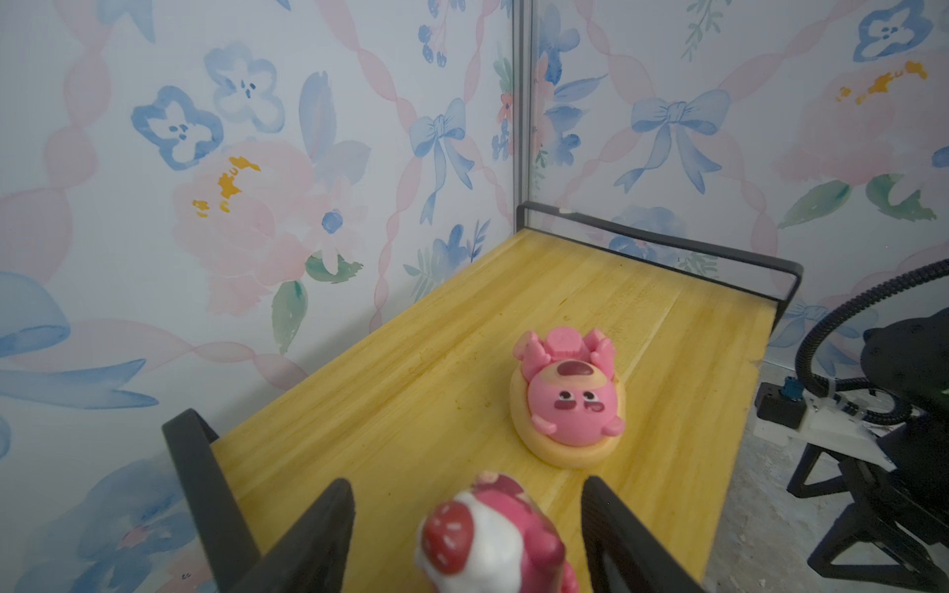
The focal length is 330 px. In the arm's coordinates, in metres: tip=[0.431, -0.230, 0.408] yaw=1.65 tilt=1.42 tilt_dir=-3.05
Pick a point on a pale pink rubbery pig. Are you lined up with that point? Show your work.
Pale pink rubbery pig: pixel (565, 363)
Going straight down, the gripper lands at: (479, 566)
Error right in the image ≈ 0.042 m
Error up in the image ≈ 0.053 m
Image right, in the arm's axes = (cos(yaw), sin(yaw)) = (cos(1.65), sin(1.65)) = (-0.079, 0.997)
Image up, in the arm's axes = (-sin(yaw), cos(yaw)) = (-0.997, -0.079)
Move = error right × image right + error up × image up = 0.042 × (-0.079, 0.997) + 0.053 × (-0.997, -0.079) = (-0.056, 0.038) m
New position = tip + move = (0.431, -0.230) + (-0.056, 0.038) = (0.375, -0.192) m
Distance to move = √((-0.056)² + 0.038²) = 0.068 m
Lined up (within 0.02 m)? 0.068 ≥ 0.02, so no
